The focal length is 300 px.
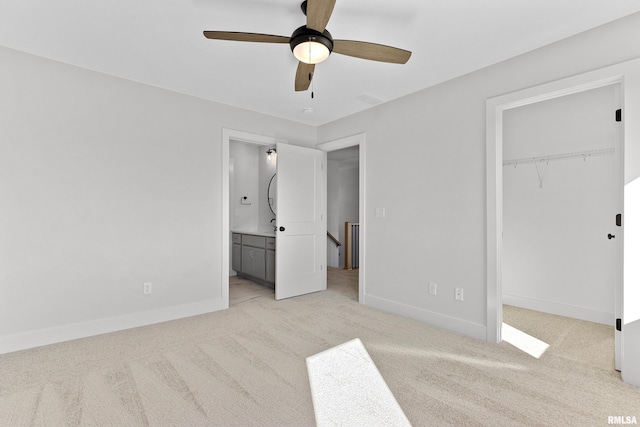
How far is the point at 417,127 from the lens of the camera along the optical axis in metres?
3.36

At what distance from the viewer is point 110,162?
2975mm

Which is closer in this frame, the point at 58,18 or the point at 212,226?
the point at 58,18

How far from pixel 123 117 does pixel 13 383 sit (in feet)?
7.65

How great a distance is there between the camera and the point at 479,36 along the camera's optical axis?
234cm

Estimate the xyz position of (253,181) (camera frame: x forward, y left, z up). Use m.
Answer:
(5.84, 1.27, 0.61)

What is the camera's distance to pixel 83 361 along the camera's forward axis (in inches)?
92.5

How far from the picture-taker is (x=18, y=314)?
2.55 m

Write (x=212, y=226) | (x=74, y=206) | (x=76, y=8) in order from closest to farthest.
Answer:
(x=76, y=8)
(x=74, y=206)
(x=212, y=226)

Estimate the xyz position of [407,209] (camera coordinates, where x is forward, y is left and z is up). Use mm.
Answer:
(3459, -994, 45)

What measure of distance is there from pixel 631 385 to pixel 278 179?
3.69 meters

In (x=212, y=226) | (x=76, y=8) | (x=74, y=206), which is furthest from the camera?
(x=212, y=226)

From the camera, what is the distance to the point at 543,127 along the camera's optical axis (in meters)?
3.50

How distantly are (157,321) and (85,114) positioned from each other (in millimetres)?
2156

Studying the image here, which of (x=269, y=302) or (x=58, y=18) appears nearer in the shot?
(x=58, y=18)

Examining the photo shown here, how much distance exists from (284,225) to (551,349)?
3.05 m

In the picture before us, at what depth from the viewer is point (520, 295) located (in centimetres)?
371

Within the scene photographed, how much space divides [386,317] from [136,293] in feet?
8.71

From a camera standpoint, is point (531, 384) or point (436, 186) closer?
point (531, 384)

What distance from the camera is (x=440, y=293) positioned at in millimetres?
3135

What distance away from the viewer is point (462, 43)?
95.8 inches

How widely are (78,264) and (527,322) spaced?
4.48 meters

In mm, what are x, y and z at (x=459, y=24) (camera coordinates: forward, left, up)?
(2189, -1003, 1359)
